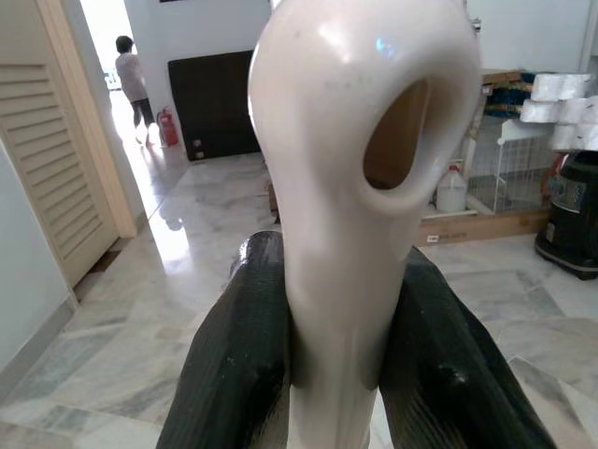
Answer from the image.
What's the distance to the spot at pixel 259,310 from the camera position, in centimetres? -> The spot at pixel 259,310 sits about 6.0 centimetres away.
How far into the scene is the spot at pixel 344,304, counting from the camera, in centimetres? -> It's about 6.1 centimetres away.
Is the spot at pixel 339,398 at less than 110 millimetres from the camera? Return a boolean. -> true
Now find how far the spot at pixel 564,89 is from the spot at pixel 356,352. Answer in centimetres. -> That's roughly 180.2 centimetres.
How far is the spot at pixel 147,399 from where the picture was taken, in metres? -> Estimated at 1.053 metres.
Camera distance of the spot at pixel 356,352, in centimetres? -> It's about 6.8 centimetres away.
